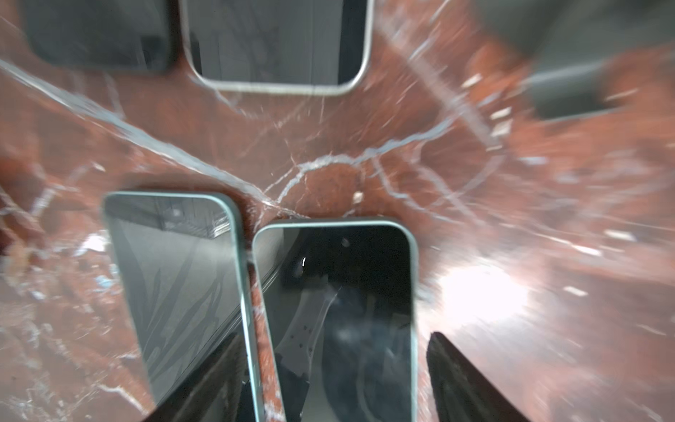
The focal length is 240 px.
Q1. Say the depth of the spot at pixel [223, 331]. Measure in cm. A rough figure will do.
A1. 13 centimeters

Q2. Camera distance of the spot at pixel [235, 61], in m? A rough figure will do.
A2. 0.09 meters

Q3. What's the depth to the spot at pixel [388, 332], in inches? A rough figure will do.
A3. 4 inches

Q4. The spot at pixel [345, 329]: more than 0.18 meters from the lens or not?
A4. no

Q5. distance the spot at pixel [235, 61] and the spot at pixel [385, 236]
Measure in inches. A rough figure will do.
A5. 3 inches

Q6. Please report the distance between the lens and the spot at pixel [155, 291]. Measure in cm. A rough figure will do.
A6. 13 centimeters

